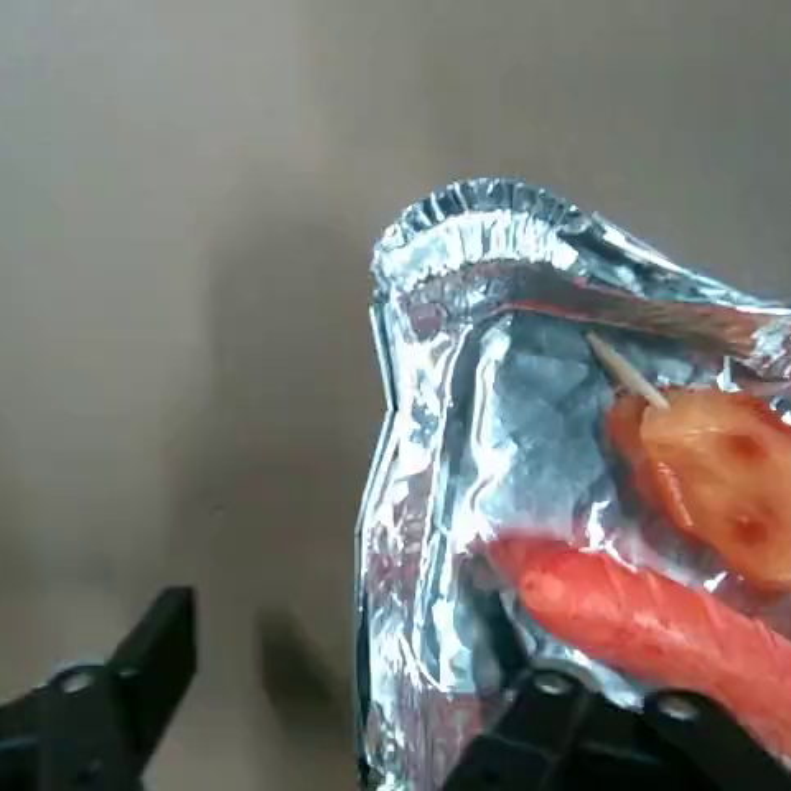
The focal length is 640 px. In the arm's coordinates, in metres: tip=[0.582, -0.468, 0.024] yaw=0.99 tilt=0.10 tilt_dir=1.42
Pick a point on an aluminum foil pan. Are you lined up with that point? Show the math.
Aluminum foil pan: pixel (496, 272)
Spot straight below the gripper: (334, 575)
Error right in the image ≈ 0.035 m
Error up in the image ≈ 0.080 m
Image right, in the arm's axes = (cos(yaw), sin(yaw)) = (cos(0.99), sin(0.99)) = (0.549, 0.836)
Image up, in the arm's axes = (-sin(yaw), cos(yaw)) = (-0.836, 0.549)
Move = error right × image right + error up × image up = 0.035 × (0.549, 0.836) + 0.080 × (-0.836, 0.549) = (-0.048, 0.073) m
Target = tip + move = (0.582, -0.468) + (-0.048, 0.073) = (0.534, -0.395) m
Length of the move = √((-0.048)² + 0.073²) = 0.087 m
Lined up (within 0.02 m)? 0.087 ≥ 0.02, so no
